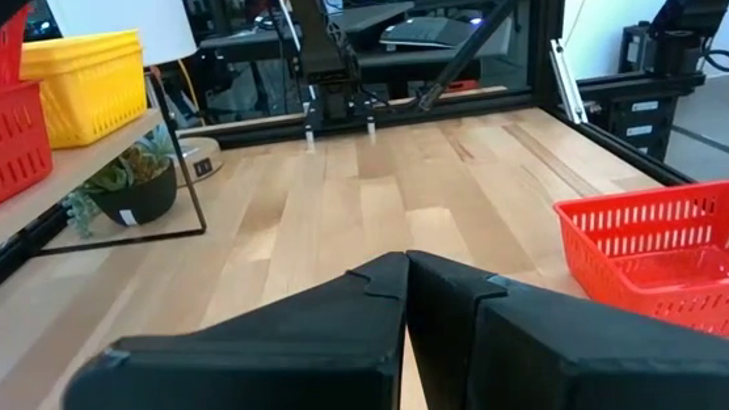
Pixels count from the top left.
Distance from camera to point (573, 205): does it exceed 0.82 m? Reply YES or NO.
NO.
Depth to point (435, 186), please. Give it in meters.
Approximately 0.538 m.
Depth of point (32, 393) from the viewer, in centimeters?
Approximately 30.9 cm.
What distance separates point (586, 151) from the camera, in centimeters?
Approximately 58.5 cm.
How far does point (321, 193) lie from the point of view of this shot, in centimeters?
Approximately 56.5 cm.
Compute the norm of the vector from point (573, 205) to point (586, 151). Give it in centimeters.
Approximately 29.5 cm.
